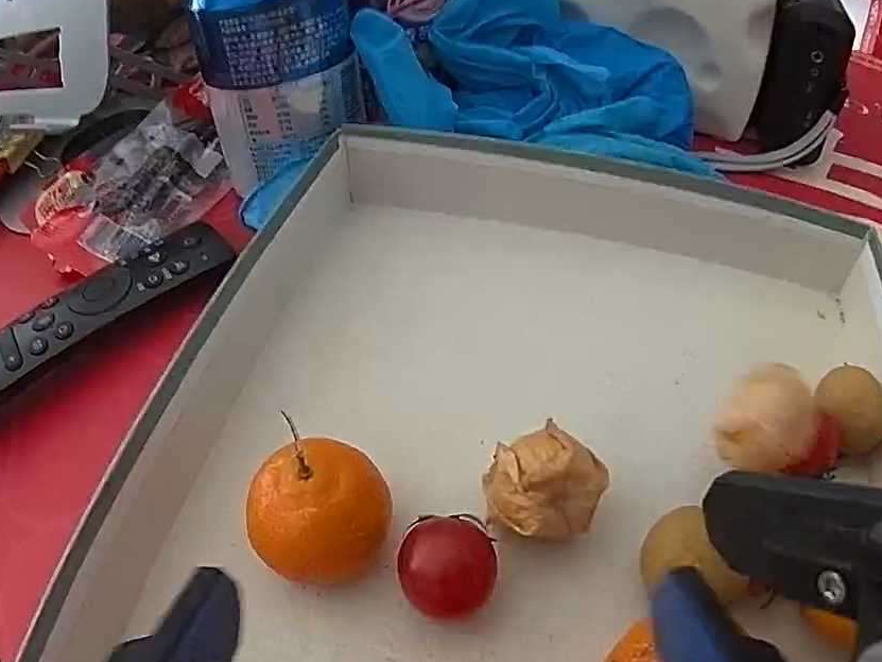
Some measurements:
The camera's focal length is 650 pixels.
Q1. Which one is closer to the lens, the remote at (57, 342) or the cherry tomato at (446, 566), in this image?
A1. cherry tomato

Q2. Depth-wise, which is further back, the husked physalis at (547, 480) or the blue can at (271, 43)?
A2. blue can

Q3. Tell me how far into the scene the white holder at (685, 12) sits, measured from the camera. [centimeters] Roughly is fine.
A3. 24

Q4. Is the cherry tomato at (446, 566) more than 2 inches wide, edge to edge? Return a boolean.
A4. false

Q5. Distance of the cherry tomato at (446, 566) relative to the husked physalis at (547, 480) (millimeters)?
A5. 30

